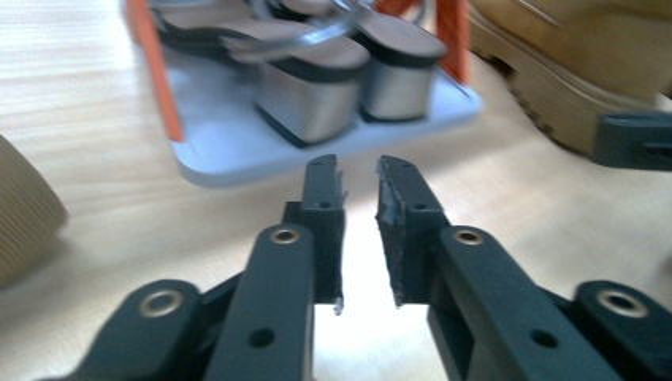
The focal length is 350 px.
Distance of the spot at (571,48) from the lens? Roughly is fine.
26cm.
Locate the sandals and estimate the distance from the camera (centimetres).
(349,72), 18cm
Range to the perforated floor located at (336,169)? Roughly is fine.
Not in the image.
